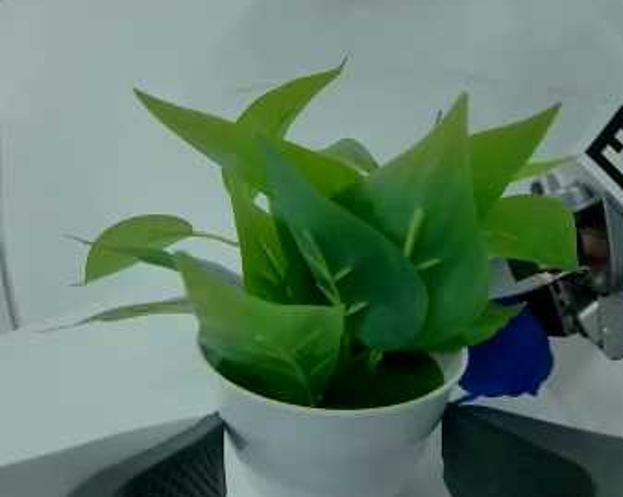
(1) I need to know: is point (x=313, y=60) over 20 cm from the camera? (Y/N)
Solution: Y
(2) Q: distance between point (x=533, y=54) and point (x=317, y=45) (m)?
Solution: Around 0.29 m, point to point.
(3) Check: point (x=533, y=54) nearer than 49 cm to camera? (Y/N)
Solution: Y
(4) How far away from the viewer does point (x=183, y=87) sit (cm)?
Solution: Roughly 41 cm from the viewpoint.
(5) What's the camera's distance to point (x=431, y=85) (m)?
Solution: The camera is 0.30 m from point (x=431, y=85).
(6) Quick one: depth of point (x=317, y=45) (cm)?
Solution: Point (x=317, y=45) sits about 34 cm away.
